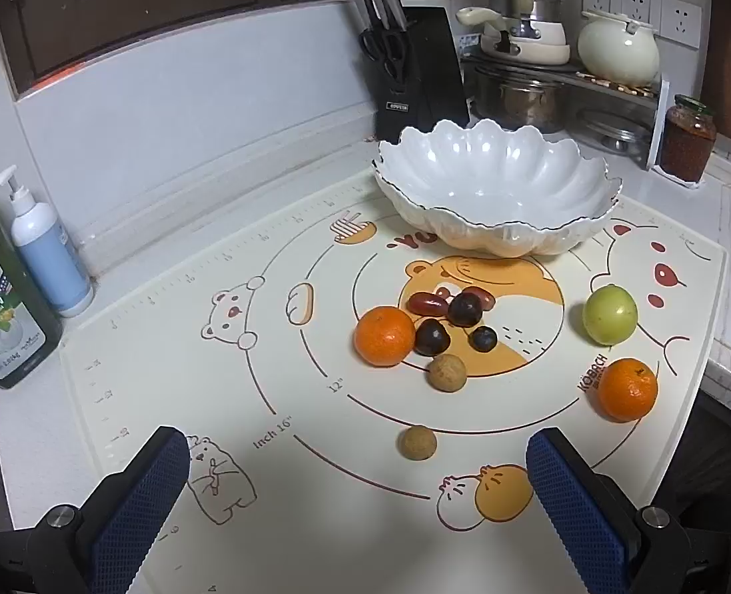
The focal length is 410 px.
Say which is more distant from the camera: the spot at (x=482, y=338) or the spot at (x=302, y=27).
=> spot at (x=302, y=27)
Check whether the distance from the camera to the spot at (x=442, y=521) is below 50 cm. (Y/N)
=> Y.
What's nearer the camera in this picture, the spot at (x=372, y=543) or the spot at (x=497, y=441)?
=> spot at (x=372, y=543)
does the spot at (x=381, y=126) sit closer to the lens than the spot at (x=243, y=559) does
(Y/N)
=> N.
What distance is there between the spot at (x=381, y=126) and the spot at (x=442, y=521)? Give it in cm.
=> 59.7
